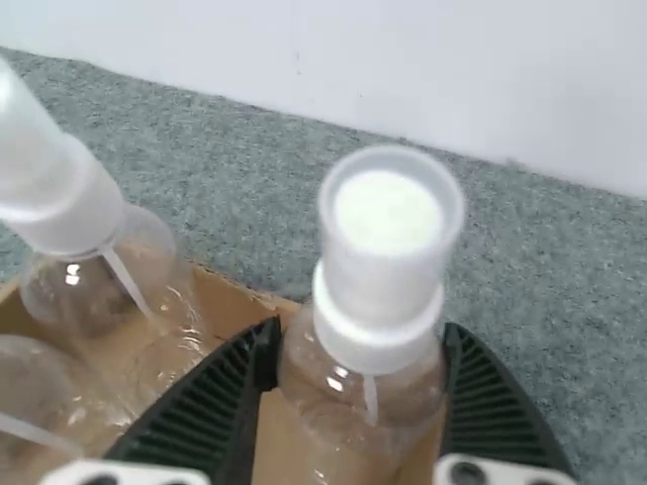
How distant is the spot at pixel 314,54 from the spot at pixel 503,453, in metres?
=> 0.24
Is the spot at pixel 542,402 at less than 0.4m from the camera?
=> yep
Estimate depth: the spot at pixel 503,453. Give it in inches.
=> 3
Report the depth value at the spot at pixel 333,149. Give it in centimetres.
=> 28
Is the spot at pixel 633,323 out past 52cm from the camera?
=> nope
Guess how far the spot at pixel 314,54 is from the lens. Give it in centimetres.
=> 26
